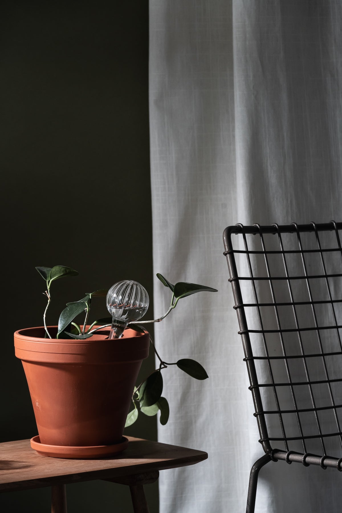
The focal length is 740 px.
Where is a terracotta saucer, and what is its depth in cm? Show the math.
Position in the image: (78, 450)
Endpoints: (30, 446), (124, 450)
Span in the image = sqrt((124 - 30)^2 + (450 - 446)^2) = 94 px
Physical span ≈ 14.1 cm
Distance from the camera = focal length * physical span / span in the image = 740 * 14.1 / 94 = 111.0 cm
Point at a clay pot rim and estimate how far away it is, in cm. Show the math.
Position in the image: (80, 348)
Endpoints: (15, 347), (148, 349)
Span in the image = sqrt((148 - 15)^2 + (349 - 347)^2) = 133 px
Physical span ≈ 19.9 cm
Distance from the camera = focal length * physical span / span in the image = 740 * 19.9 / 133 = 110.7 cm
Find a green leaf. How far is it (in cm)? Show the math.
Position in the image: (189, 289)
Endpoints: (173, 290), (216, 289)
Span in the image = sqrt((216 - 173)^2 + (290 - 289)^2) = 43 px
Physical span ≈ 7.0 cm
Distance from the camera = focal length * physical span / span in the image = 740 * 7.0 / 43 = 120.5 cm
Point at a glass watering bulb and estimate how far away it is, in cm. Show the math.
Position in the image: (125, 304)
Endpoints: (113, 338), (134, 281)
Span in the image = sqrt((134 - 113)^2 + (338 - 281)^2) = 61 px
Physical span ≈ 9.4 cm
Distance from the camera = focal length * physical span / span in the image = 740 * 9.4 / 61 = 114.0 cm
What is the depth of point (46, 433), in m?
1.14
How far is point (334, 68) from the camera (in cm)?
152.7
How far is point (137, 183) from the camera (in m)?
1.57
